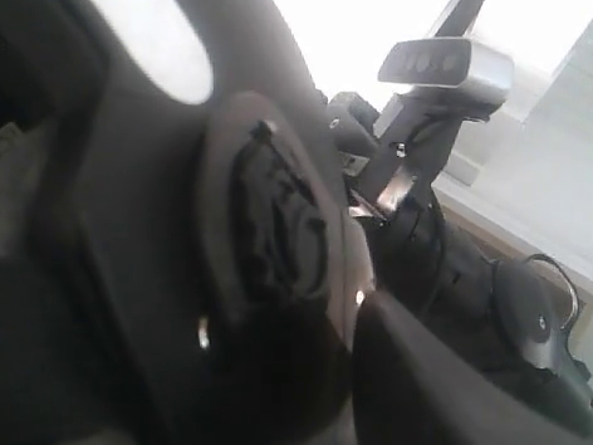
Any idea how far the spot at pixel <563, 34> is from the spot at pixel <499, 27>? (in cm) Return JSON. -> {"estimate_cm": 29}
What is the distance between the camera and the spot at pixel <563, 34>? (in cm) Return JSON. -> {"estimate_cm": 287}
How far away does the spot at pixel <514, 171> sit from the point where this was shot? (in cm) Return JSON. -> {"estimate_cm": 463}
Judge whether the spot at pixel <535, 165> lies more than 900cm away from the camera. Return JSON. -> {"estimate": false}
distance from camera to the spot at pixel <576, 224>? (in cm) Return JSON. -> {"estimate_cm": 460}
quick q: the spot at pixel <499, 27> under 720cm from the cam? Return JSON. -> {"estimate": true}
